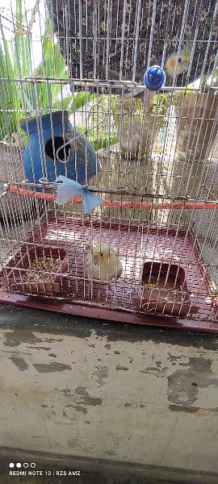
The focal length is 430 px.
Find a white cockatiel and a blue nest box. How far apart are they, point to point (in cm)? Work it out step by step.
White cockatiel: pixel (169, 71), depth ~ 111.5 cm
Blue nest box: pixel (49, 148), depth ~ 111.5 cm
Difference across the image ~ 36.9 cm
Depth difference = 111.5 - 111.5 = 0.0 cm
Distance = sqrt(difference across the image**2 + depth difference**2) = sqrt(36.9**2 + 0.0**2) = 36.9 cm
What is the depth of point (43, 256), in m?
1.161
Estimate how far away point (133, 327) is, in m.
1.037
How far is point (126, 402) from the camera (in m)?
1.166
